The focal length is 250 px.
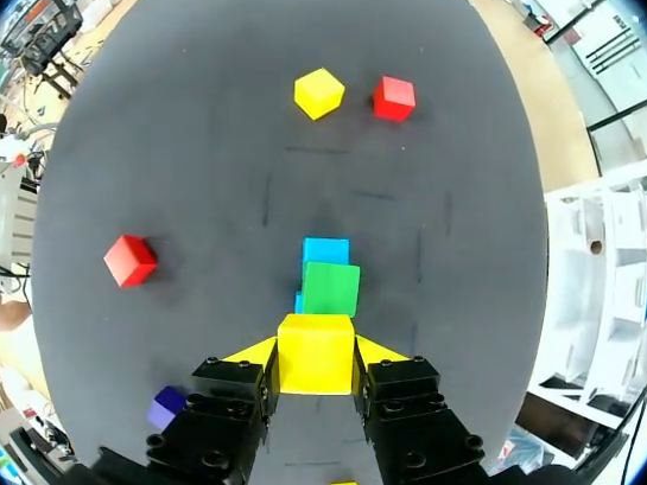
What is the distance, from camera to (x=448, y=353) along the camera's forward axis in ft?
0.651

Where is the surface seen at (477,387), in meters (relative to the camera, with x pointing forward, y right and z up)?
(0.199, 0.166, -0.155)

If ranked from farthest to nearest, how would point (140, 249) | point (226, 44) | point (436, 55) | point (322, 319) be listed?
point (436, 55) → point (226, 44) → point (140, 249) → point (322, 319)

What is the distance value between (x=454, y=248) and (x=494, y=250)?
55 millimetres

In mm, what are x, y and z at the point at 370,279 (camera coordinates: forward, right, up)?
(196, 38, -29)

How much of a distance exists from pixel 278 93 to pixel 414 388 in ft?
0.792

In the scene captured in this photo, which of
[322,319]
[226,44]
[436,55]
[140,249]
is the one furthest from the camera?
[436,55]

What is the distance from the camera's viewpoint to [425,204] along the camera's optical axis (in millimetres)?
208

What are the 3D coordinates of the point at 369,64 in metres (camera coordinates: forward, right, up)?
(0.217, 0.049, 0.192)

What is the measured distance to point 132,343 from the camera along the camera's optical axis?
0.167 meters

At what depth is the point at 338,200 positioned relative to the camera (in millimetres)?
199

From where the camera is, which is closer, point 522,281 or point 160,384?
point 160,384

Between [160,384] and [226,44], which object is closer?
[160,384]

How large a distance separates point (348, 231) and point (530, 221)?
0.227 m

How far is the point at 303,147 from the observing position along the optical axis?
20.0cm

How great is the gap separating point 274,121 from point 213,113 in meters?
0.061

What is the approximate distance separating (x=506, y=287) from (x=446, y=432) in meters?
0.229

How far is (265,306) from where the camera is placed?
18.5 cm

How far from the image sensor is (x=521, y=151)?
23.2 cm

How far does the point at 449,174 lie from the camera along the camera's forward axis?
214mm

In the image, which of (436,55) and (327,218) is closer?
(327,218)

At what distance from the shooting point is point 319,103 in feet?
0.598

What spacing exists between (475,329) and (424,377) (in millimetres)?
187
